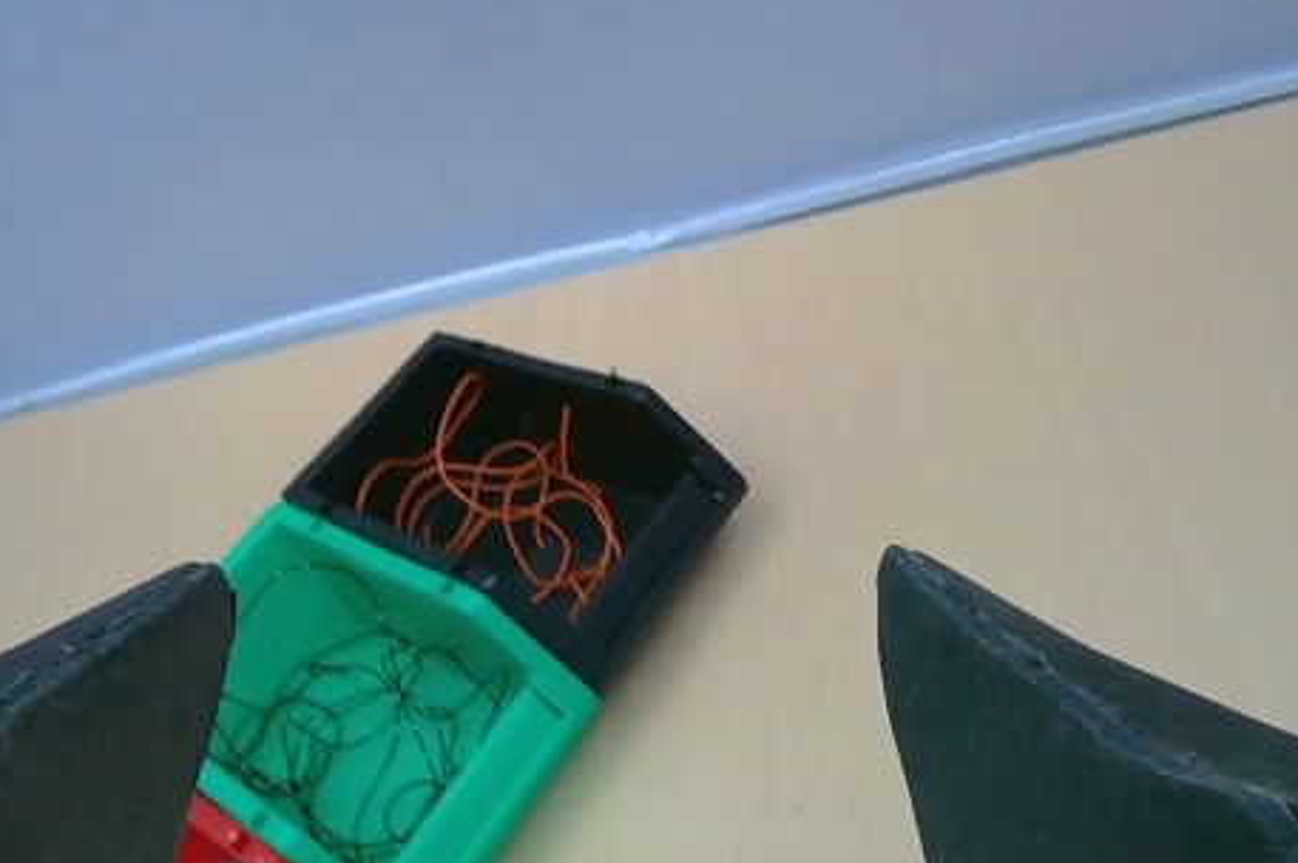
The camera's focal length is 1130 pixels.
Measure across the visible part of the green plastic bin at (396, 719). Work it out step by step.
Actual size ≈ 11.8 cm
Edges: (264, 839), (456, 582)
Size in the image = √((456 - 264)² + (839 - 582)²) = 321 px
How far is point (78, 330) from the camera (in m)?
0.820
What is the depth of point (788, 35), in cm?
62.4
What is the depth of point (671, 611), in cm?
50.6
